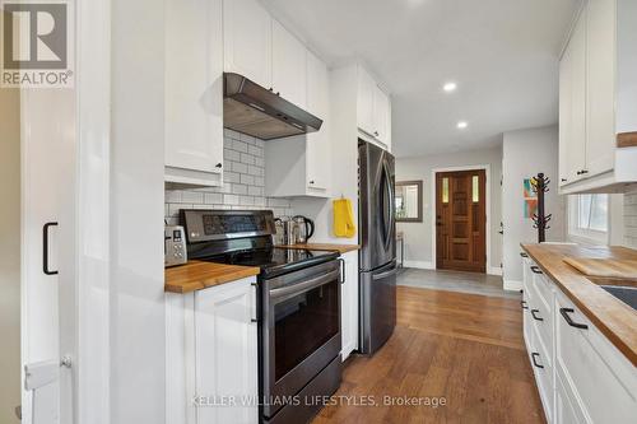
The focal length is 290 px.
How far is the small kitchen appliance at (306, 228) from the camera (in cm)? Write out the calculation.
Edge pixels: (302, 215), (302, 243)
Real span ≈ 24.4 cm
Span in the image = 243 - 215 = 28 px
Depth = focal length · real span / span in the image = 290 · 24.4 / 28 = 252.7 cm
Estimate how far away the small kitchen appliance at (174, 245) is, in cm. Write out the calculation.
Edge pixels: (175, 225), (176, 265)
Real span ≈ 18.7 cm
Span in the image = √((176 - 175)² + (265 - 225)²) = 40 px
Depth = focal length · real span / span in the image = 290 · 18.7 / 40 = 135.6 cm
